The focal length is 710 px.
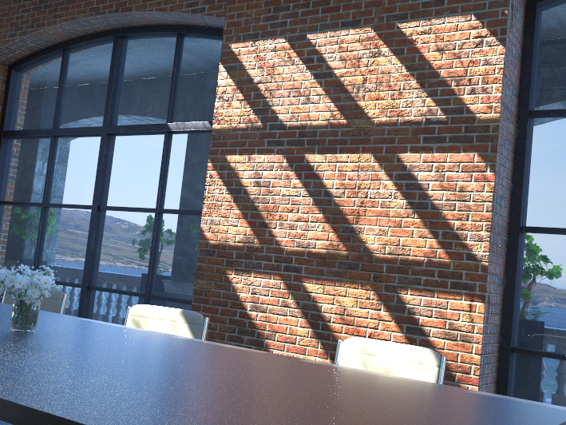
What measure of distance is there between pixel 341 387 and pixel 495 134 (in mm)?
2744

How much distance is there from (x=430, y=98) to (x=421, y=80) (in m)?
0.16

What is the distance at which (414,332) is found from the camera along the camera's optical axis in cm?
484

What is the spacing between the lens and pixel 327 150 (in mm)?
5399

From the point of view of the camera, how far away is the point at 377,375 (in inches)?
118

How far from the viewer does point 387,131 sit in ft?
16.9

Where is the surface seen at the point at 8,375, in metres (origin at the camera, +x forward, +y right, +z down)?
(1.99, -0.78, 0.47)

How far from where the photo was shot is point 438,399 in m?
2.50

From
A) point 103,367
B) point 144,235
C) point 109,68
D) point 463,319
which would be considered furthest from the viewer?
point 109,68

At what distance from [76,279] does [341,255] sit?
343cm

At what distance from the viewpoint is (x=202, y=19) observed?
21.4ft

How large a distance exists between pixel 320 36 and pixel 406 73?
2.74 feet

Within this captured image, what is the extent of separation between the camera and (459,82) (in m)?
4.91

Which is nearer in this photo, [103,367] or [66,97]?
[103,367]

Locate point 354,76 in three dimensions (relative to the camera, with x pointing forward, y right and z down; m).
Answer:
(5.36, 0.53, -1.03)

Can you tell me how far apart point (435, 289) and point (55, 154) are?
484 cm

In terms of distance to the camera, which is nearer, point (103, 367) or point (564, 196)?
point (103, 367)

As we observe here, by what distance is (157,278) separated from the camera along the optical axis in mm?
6785

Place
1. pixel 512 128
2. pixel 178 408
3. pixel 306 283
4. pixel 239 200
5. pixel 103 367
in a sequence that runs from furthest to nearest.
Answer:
pixel 239 200
pixel 306 283
pixel 512 128
pixel 103 367
pixel 178 408

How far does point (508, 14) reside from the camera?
4.81 metres

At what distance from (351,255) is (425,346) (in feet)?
2.73

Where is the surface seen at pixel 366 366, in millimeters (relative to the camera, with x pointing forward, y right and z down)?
(3437, 403, 742)
